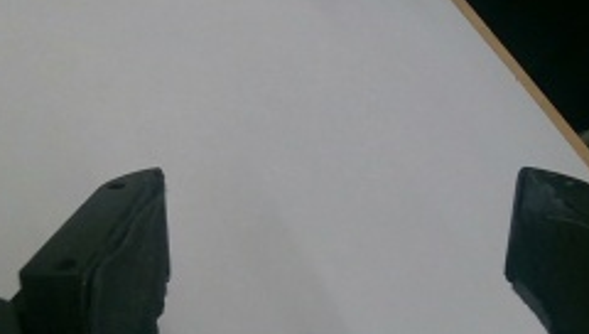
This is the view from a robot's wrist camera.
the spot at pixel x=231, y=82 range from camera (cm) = 22.8
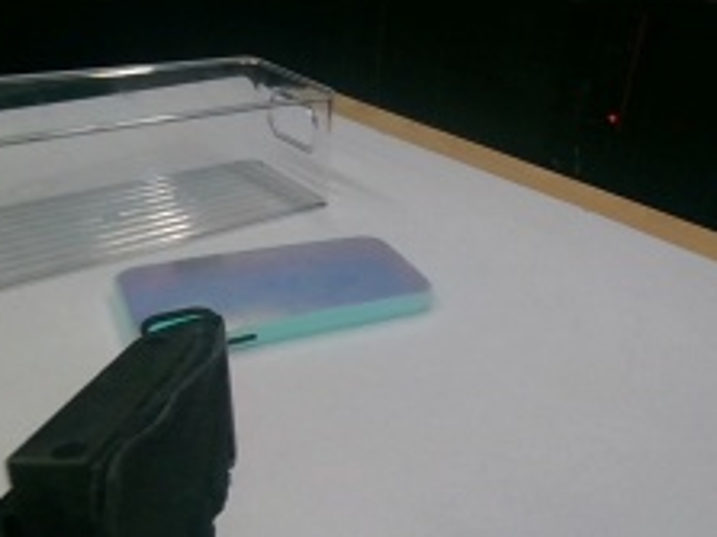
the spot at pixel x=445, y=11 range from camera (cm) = 158.7
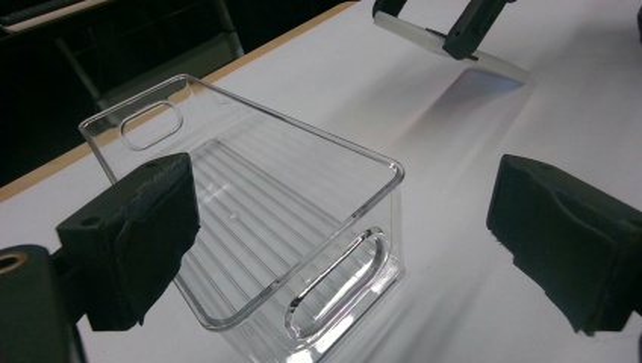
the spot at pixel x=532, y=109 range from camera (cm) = 27.4
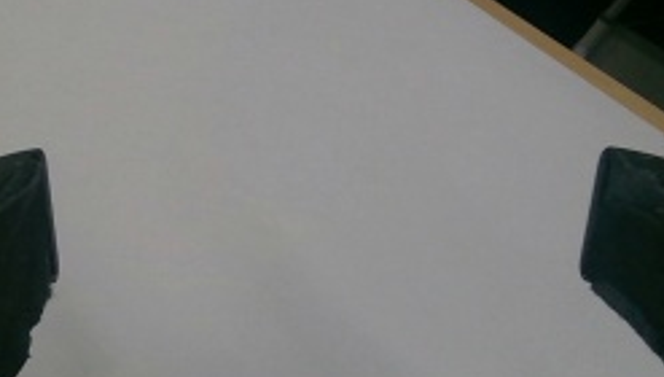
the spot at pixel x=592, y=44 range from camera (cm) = 158.9
